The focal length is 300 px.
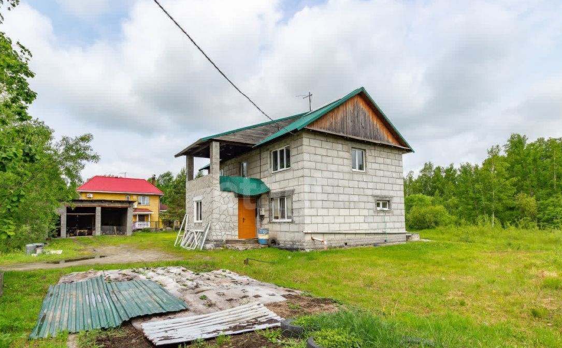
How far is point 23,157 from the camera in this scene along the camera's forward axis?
5187 mm

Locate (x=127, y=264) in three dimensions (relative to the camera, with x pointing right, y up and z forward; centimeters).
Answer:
(-533, -316, 1018)

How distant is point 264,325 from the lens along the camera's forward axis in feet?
13.6

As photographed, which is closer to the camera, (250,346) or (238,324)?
(250,346)

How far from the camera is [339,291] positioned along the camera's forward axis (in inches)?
273

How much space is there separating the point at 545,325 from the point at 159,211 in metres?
48.1

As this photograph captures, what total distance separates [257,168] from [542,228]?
85.6 ft

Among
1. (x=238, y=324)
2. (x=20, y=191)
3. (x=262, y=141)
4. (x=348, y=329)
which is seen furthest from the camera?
(x=262, y=141)

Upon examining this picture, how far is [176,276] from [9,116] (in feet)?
17.2

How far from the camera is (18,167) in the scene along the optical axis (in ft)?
19.3

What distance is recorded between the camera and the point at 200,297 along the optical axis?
5956 millimetres

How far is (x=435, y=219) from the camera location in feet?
88.7

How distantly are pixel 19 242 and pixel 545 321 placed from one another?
16410 mm

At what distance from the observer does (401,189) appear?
1827 centimetres

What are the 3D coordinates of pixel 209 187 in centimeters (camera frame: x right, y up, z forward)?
(-383, -74, 1588)

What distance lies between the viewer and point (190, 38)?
694 cm

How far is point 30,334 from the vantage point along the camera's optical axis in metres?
3.97

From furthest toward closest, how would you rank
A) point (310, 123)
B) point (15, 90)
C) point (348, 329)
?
point (310, 123) → point (15, 90) → point (348, 329)

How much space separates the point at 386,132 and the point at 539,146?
26.7 meters

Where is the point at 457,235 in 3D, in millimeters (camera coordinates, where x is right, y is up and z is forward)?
(11268, -3975, 19651)

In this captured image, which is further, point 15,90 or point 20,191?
point 15,90

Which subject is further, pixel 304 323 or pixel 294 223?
pixel 294 223

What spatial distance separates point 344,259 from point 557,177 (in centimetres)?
3052
